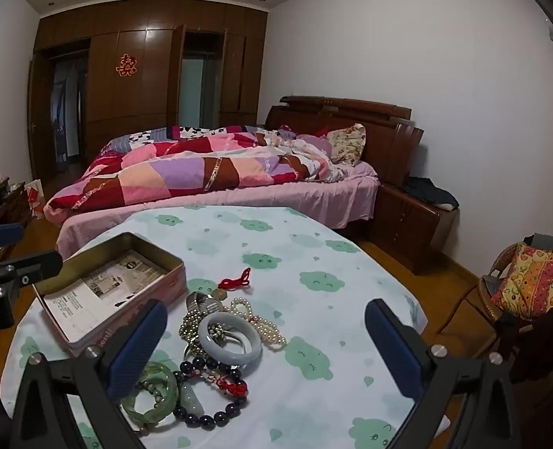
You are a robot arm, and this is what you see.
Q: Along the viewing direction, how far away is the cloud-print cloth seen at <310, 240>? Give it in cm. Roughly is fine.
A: Its depth is about 48 cm.
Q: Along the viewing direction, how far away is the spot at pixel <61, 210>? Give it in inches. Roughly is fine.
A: It's about 28 in away.
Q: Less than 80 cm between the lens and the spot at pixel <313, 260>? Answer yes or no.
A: Yes.
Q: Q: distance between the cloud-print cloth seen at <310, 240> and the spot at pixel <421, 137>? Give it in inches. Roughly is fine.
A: Estimated: 61 in.
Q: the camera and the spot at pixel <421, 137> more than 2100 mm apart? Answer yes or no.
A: No.
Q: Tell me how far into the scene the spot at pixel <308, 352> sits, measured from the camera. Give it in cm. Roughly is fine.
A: Somewhere near 24 cm.
